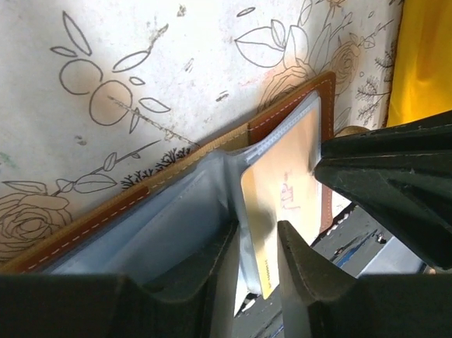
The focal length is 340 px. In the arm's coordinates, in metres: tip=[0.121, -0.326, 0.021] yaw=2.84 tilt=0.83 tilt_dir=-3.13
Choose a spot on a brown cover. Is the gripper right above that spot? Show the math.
Brown cover: pixel (52, 247)
Where the gripper would land: (258, 222)
Gap right in the picture: about -0.073 m
Gap up in the picture: about 0.032 m (as if seen from straight overhead; perspective puts the point's pixel below the landing spot)
Picture right, in the arm's axes = (cos(yaw), sin(yaw)) = (cos(2.84), sin(2.84)) = (-0.955, 0.297)
Picture up, in the arm's axes = (-sin(yaw), cos(yaw)) = (-0.297, -0.955)
Move = gap right * picture right + gap up * picture up = -0.073 * (-0.955, 0.297) + 0.032 * (-0.297, -0.955) = (0.060, -0.052) m
New position = tip + move = (0.121, -0.326) + (0.060, -0.052) = (0.181, -0.378) m
Distance to move = sqrt(0.060^2 + (-0.052)^2) = 0.079 m
Lined up (within 0.02 m)? 0.079 >= 0.02, so no
